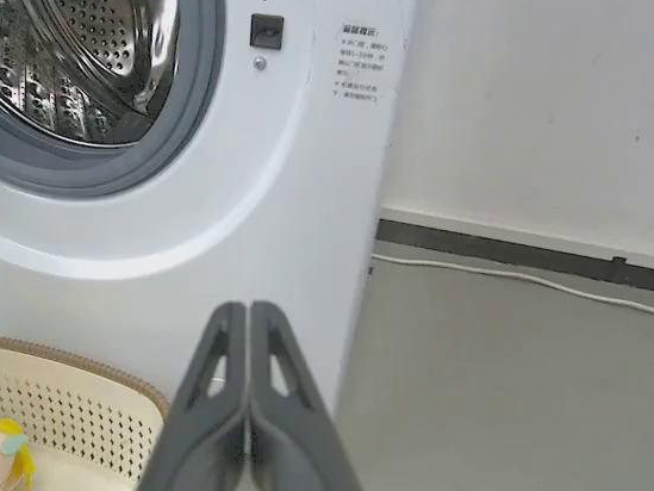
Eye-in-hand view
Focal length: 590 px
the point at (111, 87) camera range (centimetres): 80
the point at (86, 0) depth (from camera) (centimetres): 75
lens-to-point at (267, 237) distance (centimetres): 48
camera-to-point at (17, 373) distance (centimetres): 58
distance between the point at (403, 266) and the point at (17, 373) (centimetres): 66
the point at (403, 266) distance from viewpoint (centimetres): 105
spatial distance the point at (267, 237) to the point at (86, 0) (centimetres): 50
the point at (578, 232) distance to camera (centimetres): 102
